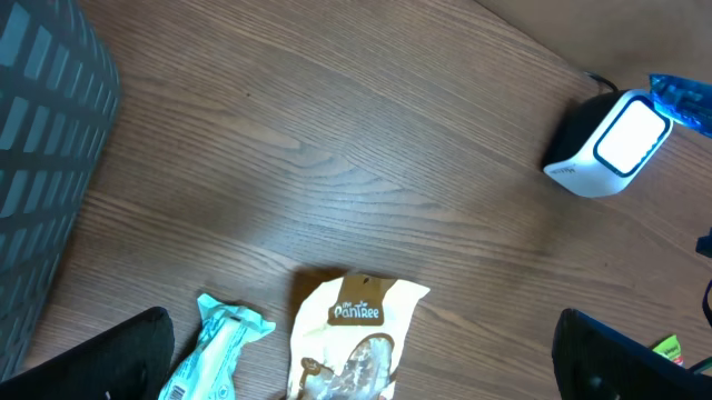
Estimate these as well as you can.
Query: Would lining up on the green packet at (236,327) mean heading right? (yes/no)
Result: no
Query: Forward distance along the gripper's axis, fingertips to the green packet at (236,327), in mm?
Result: 184 millimetres
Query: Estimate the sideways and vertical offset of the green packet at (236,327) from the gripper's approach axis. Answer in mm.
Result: left by 115 millimetres, down by 187 millimetres
